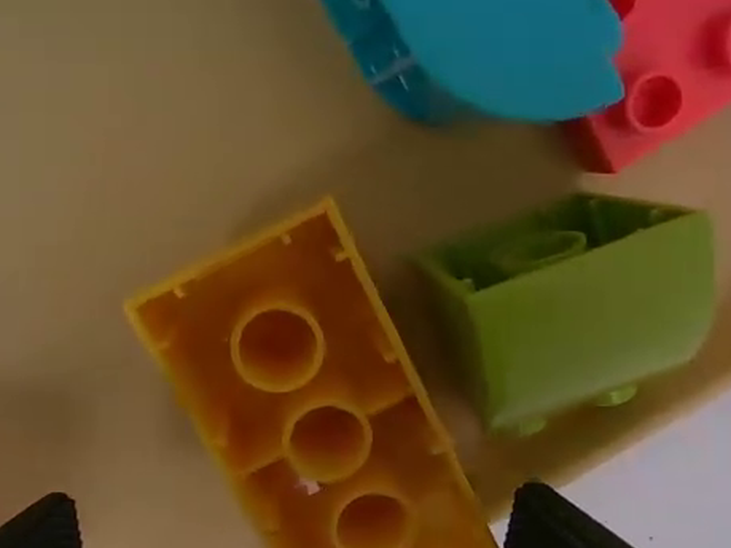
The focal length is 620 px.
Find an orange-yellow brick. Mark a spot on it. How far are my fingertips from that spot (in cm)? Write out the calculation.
Where the fingertips would meet: at (290, 524), depth ~ 9.5 cm
Orange-yellow brick: at (276, 341), depth ~ 9.3 cm
Forward = object depth - fingertip depth = 9.3 - 9.5 = -0.2 cm
Right of the fingertips ~ -0.2 cm
Down from the fingertips ~ -2.8 cm
Distance = sqrt(forward**2 + right**2 + down**2) = sqrt((-0.2)**2 + (-0.2)**2 + (-2.8)**2) = 2.8 cm
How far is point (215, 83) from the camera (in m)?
0.102
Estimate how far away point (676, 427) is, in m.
0.120
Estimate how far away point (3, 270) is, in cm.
10.7
